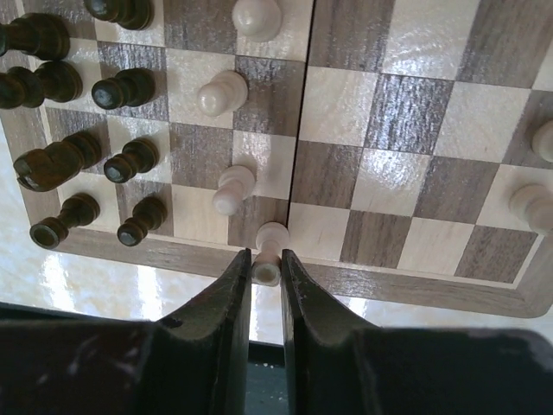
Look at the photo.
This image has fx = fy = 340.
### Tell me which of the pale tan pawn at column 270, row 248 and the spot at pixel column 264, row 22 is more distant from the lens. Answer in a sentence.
When the pale tan pawn at column 270, row 248 and the spot at pixel column 264, row 22 are compared by camera distance, the farther is the pale tan pawn at column 270, row 248.

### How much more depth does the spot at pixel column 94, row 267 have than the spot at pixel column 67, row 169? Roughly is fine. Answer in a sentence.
Measured from the camera, the spot at pixel column 94, row 267 sits behind the spot at pixel column 67, row 169 by 87 millimetres.

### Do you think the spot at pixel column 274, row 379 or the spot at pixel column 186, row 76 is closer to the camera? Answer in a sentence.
Between the spot at pixel column 274, row 379 and the spot at pixel column 186, row 76, the lens is nearest to the spot at pixel column 186, row 76.

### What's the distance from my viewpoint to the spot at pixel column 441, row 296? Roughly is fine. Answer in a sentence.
The spot at pixel column 441, row 296 lies at roughly 181 millimetres from the camera.

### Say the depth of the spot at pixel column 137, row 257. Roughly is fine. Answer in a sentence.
From where the picture was taken, the spot at pixel column 137, row 257 is about 191 millimetres away.

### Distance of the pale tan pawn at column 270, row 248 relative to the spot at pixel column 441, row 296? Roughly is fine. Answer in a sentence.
The actual distance between the spot at pixel column 441, row 296 and the pale tan pawn at column 270, row 248 is close to 100 millimetres.

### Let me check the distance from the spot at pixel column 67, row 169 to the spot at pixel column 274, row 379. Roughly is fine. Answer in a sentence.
The real-world distance between the spot at pixel column 67, row 169 and the spot at pixel column 274, row 379 is approximately 205 millimetres.

